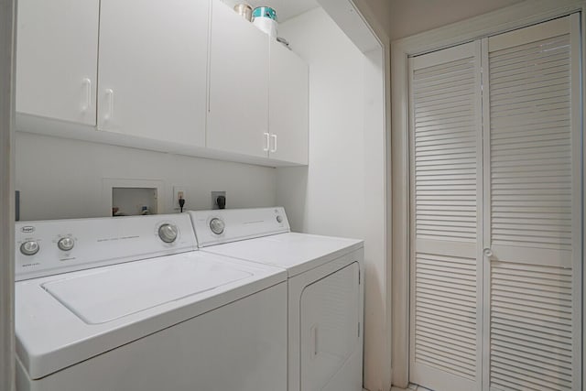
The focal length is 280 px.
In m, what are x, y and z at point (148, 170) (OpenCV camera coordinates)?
(-0.80, -0.14, 1.54)

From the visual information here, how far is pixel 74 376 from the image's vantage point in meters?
0.52

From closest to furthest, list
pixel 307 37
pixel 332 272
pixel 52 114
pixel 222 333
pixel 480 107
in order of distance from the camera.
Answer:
pixel 222 333 < pixel 52 114 < pixel 332 272 < pixel 480 107 < pixel 307 37

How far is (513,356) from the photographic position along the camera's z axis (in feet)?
5.12

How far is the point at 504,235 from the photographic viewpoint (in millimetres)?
1579

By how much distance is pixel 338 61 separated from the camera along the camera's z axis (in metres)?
2.04

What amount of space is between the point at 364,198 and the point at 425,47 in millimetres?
1026

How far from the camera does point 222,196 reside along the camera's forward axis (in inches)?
75.4

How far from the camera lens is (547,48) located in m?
1.48

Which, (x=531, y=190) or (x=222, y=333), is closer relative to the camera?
(x=222, y=333)

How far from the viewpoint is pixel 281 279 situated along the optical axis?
1.01 metres

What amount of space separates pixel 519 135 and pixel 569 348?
1132 millimetres

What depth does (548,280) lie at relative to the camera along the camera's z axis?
1.48 m

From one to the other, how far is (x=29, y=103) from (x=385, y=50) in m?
1.81

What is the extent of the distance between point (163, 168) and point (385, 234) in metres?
1.40

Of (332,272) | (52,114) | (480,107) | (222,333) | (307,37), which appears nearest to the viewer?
(222,333)

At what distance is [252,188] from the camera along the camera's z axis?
2.18 m

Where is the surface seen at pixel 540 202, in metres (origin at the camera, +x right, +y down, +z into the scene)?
(1.33, 0.04, 1.49)

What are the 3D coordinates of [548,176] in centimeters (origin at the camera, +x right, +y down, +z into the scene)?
(135, -10, 147)

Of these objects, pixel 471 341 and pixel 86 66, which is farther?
pixel 471 341

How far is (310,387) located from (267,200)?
142cm

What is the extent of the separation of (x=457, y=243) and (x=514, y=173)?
1.63 feet

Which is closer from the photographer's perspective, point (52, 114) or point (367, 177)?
point (52, 114)
